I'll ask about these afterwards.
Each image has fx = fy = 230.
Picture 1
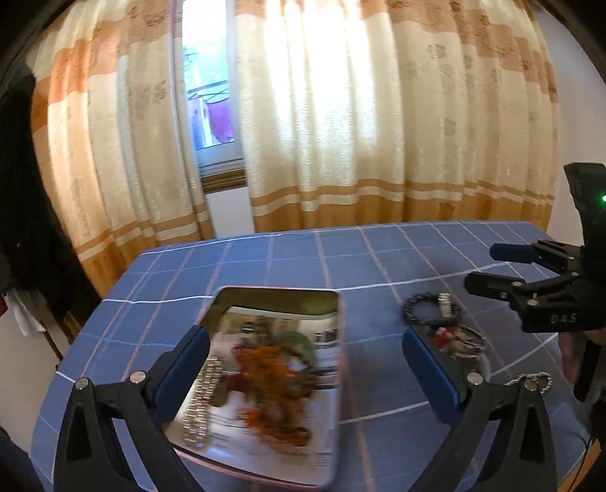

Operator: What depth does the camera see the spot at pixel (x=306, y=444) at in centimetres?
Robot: 14.7 cm
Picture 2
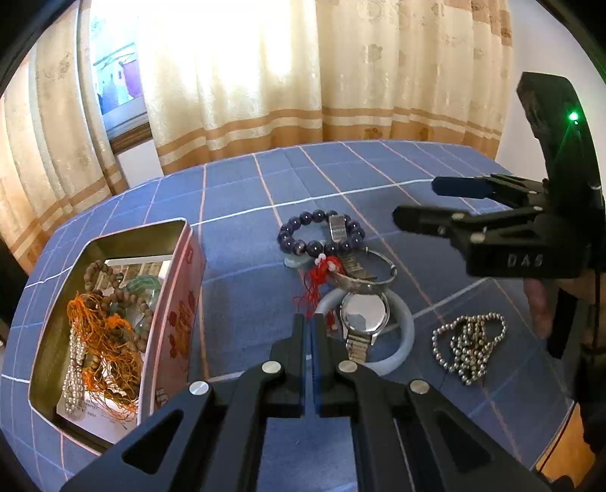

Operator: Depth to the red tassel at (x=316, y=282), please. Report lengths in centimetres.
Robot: 17.2 cm
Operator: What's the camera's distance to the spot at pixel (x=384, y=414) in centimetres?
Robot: 5.2 cm
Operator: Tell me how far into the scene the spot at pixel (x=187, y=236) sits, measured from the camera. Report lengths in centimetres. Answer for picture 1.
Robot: 72.1 cm
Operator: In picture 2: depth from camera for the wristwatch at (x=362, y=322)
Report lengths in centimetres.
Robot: 15.4 cm
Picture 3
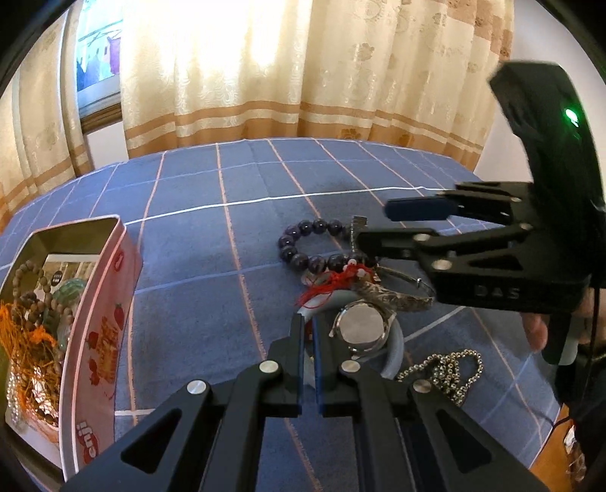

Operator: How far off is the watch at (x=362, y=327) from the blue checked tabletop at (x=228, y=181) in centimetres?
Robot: 22.6 cm
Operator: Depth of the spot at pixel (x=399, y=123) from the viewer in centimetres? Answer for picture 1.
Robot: 63.7 cm
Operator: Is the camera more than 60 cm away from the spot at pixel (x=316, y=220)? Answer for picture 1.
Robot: yep
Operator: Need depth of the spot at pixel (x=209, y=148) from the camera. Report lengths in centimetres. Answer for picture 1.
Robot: 79.6 cm
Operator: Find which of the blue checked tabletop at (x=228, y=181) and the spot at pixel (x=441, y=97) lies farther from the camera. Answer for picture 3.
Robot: the spot at pixel (x=441, y=97)
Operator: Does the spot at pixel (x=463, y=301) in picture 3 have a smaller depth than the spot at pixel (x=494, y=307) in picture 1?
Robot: yep
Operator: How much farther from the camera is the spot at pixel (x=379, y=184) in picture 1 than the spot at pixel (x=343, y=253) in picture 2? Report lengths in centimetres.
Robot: 61.9 cm
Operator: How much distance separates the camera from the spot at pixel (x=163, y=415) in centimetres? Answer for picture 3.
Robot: 4.7 cm
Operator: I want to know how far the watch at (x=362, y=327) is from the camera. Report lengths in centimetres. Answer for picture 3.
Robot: 13.6 cm
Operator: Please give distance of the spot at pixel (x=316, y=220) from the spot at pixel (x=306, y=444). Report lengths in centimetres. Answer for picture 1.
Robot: 69.5 cm
